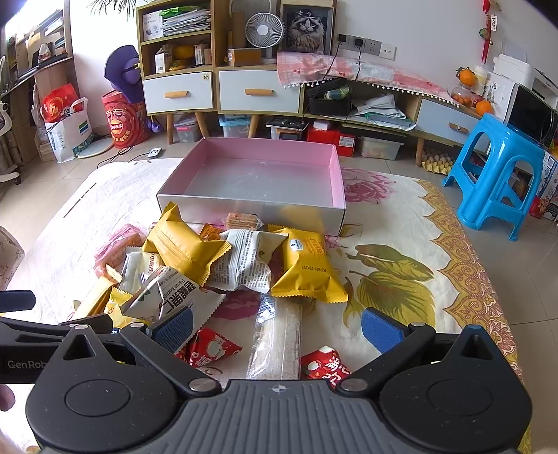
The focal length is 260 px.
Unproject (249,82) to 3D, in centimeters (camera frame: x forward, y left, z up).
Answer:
(96.5, 13.6, 71.5)

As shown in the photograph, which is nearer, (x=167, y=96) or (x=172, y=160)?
(x=172, y=160)

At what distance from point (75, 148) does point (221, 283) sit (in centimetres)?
174.4

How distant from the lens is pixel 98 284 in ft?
0.848

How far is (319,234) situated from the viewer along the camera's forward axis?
0.314 metres

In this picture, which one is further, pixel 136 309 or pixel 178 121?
pixel 178 121

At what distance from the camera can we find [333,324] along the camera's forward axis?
254mm

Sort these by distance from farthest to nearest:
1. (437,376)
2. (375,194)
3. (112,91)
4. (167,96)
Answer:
(112,91) → (167,96) → (375,194) → (437,376)

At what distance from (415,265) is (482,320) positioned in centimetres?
12.3

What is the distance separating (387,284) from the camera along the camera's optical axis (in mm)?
290

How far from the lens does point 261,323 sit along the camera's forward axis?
0.771ft

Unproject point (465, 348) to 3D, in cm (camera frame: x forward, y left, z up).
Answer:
(6.6, -6.2, -3.4)

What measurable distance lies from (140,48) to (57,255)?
44.69 inches

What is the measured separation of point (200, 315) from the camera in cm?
22.0

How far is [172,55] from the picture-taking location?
961 mm

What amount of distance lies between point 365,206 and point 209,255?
10.21 inches

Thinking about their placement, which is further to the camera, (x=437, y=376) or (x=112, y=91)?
(x=112, y=91)

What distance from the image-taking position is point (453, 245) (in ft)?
1.118

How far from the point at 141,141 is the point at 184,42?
0.628 meters

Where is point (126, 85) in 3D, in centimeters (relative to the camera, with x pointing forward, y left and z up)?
(98.0, 80.0, 84.4)

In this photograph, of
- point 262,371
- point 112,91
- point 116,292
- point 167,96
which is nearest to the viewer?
point 262,371

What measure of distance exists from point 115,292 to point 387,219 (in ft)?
1.257

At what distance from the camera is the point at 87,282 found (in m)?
0.275
